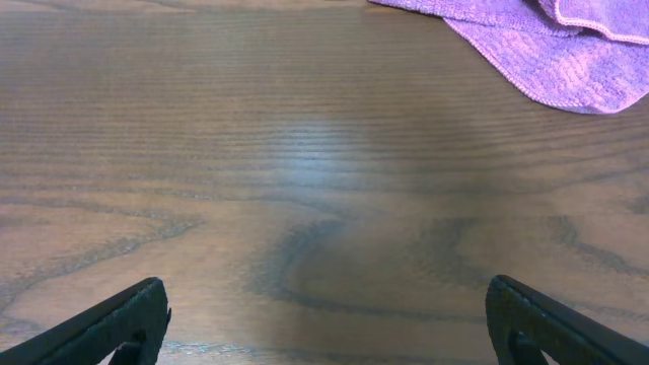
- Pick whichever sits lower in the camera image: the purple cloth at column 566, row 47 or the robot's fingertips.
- the robot's fingertips
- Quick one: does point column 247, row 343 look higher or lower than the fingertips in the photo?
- lower
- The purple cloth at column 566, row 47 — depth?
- 24.6 centimetres
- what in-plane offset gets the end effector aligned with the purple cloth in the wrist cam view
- 18.3 centimetres to the right, then 6.1 centimetres up
